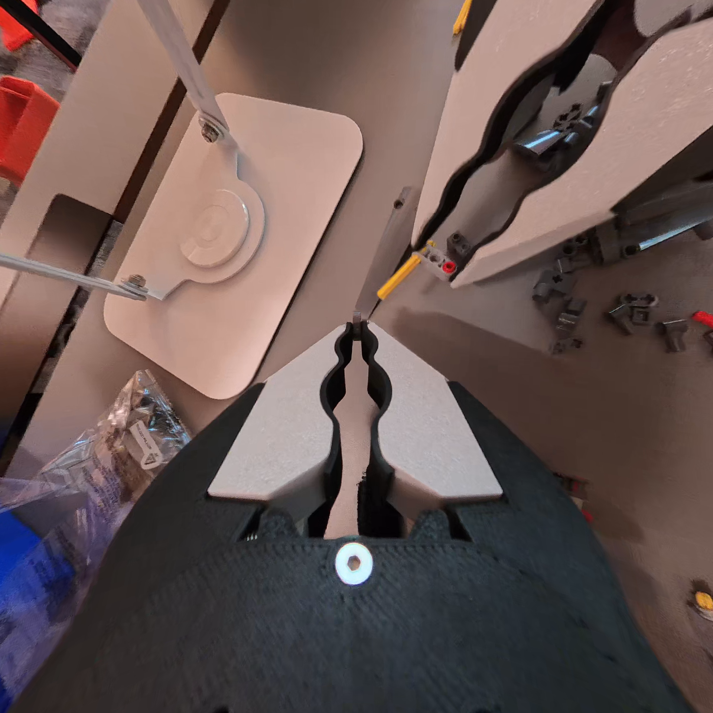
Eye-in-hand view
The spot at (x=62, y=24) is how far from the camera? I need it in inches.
Looks like 72in.

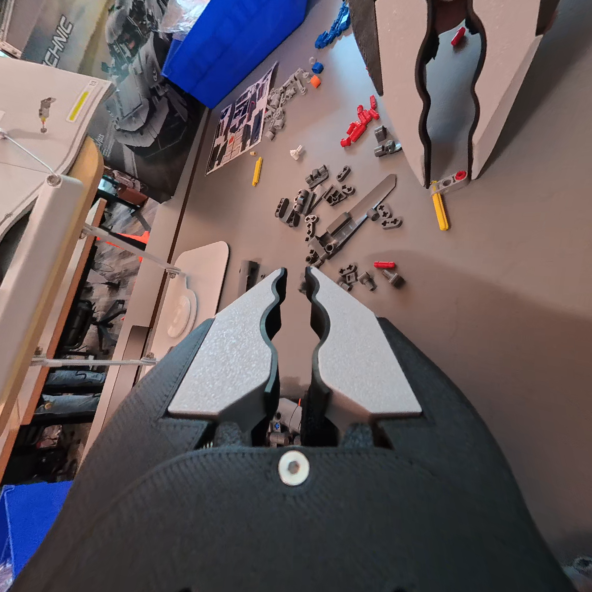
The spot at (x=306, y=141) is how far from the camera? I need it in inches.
Looks like 12in.

